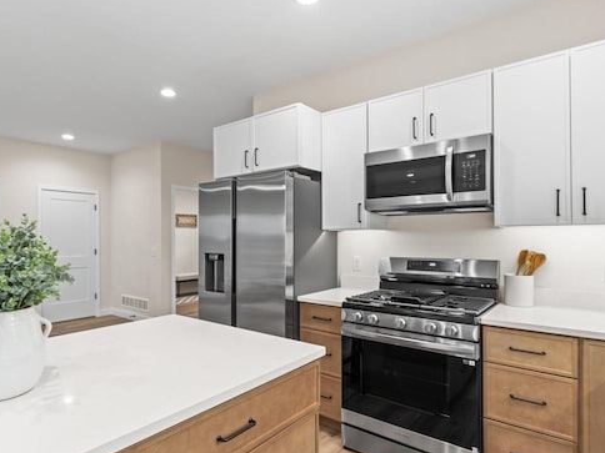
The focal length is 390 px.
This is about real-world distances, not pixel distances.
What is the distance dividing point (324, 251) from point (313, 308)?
58cm

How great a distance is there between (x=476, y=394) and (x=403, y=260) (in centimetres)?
107

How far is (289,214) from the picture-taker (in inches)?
110

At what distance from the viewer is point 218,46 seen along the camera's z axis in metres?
2.90

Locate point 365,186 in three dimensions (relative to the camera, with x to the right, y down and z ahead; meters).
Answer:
(0.43, -0.28, 2.74)

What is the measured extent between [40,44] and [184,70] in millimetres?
1065

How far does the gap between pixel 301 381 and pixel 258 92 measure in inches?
124

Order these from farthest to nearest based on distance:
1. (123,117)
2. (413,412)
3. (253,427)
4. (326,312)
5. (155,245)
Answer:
(155,245), (123,117), (326,312), (413,412), (253,427)

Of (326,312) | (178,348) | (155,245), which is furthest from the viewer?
(155,245)

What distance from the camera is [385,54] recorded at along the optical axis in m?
3.10

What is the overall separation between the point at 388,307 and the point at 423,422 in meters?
0.64

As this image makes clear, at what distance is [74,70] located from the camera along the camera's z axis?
3.17 metres

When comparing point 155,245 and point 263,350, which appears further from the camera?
point 155,245

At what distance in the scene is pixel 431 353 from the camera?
84.8 inches

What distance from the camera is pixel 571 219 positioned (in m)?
2.14

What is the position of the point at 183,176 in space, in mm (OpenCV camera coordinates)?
(-1868, -775, 5898)

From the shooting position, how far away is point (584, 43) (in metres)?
2.41

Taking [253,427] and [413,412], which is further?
[413,412]

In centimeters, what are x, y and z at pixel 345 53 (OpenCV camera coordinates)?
(32, -135, 307)

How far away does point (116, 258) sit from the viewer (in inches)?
243

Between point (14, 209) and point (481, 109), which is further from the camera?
point (14, 209)

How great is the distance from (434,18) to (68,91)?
329 centimetres

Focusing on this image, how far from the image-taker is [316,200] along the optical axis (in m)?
3.05
